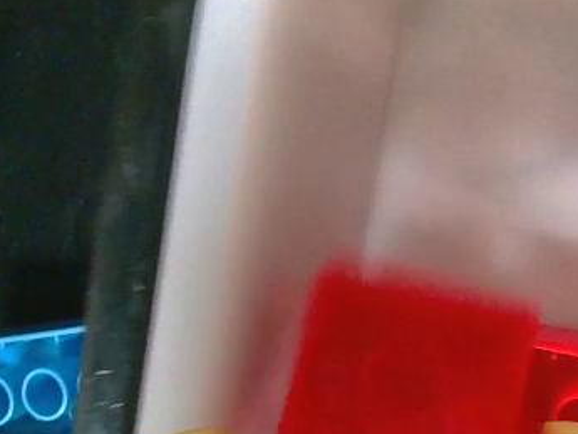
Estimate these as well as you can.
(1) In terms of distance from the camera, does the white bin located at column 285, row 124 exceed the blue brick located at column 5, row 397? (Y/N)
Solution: N
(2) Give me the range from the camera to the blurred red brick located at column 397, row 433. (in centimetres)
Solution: 9.9 cm
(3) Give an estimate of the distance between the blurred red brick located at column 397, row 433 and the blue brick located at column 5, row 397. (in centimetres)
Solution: 11.8 cm
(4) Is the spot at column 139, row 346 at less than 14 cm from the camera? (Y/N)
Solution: Y
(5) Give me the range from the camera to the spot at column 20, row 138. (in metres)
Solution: 0.195 m
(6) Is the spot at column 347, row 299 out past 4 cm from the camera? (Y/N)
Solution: Y
